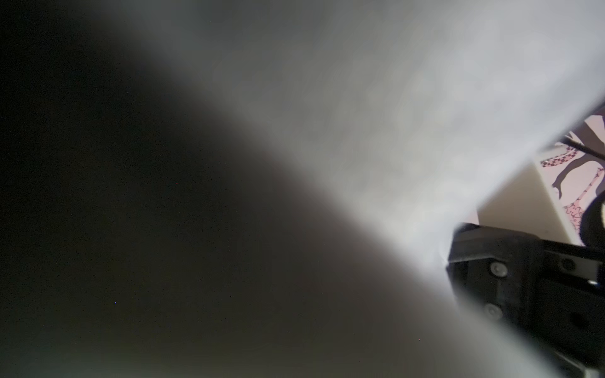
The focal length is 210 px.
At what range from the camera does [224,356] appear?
80mm

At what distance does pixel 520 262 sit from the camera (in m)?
0.110

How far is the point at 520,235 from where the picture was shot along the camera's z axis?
0.113 metres

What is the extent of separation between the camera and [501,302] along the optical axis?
0.106 meters

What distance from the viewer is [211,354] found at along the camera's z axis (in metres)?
0.079

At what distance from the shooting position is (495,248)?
11.2 cm
